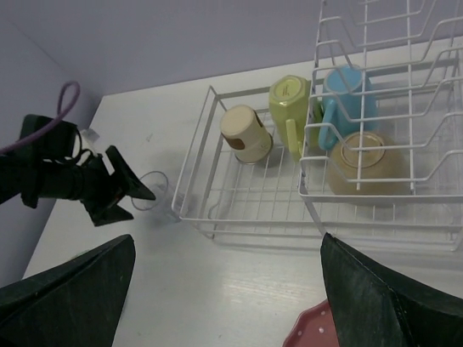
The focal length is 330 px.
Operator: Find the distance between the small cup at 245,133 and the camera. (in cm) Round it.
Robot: Somewhere near 55 centimeters.
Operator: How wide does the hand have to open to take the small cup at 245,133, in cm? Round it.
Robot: I'd say 7 centimeters.
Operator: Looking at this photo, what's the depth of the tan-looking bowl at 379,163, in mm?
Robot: Looks like 453 millimeters.
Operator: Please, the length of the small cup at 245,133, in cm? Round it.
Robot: 10 centimeters end to end.
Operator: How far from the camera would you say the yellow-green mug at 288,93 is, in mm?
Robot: 502 millimeters from the camera.
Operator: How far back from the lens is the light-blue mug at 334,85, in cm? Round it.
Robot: Looks like 48 centimeters.
